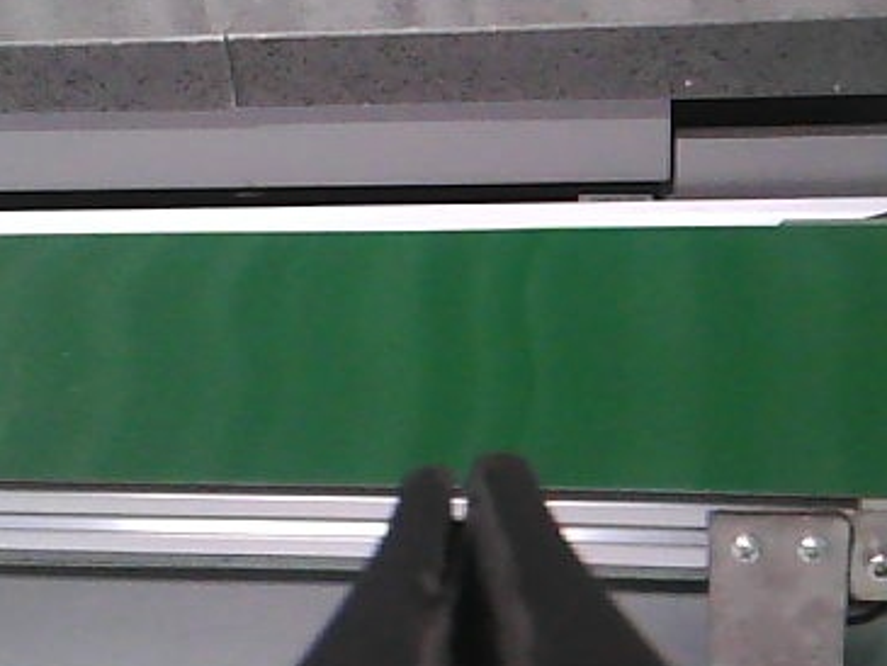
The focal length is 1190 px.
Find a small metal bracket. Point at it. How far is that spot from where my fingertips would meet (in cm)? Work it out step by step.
Where the fingertips would meet: pixel (478, 553), depth ≈ 11.7 cm
Small metal bracket: pixel (778, 560), depth ≈ 29.2 cm
Ahead = object depth - fingertip depth = 29.2 - 11.7 = 17.5 cm
Right of the fingertips ≈ 7.5 cm
Down from the fingertips ≈ 4.9 cm
Distance = sqrt(ahead^2 + right^2 + down^2) = sqrt(17.5^2 + 7.5^2 + 4.9^2) = 19.7 cm
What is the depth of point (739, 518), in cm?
29.0
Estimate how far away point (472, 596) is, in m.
0.09
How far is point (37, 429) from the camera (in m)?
0.35
